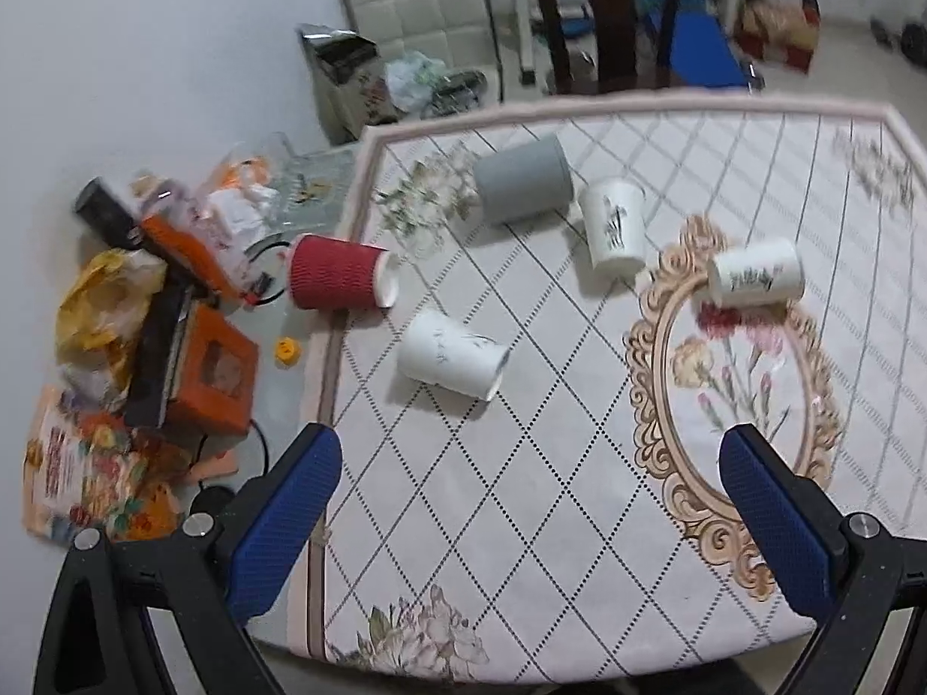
Give me the width of the white paper cup seen at (438, 350), please.
a) 0.06 m
b) 0.04 m
c) 0.02 m
d) 0.03 m
-> a) 0.06 m
Can I get the width of the grey cup seen at (522, 181)?
a) 0.06 m
b) 0.10 m
-> b) 0.10 m
What size is the white paper cup seen at (438, 350) along its longest edge?
a) 0.18 m
b) 0.09 m
-> b) 0.09 m
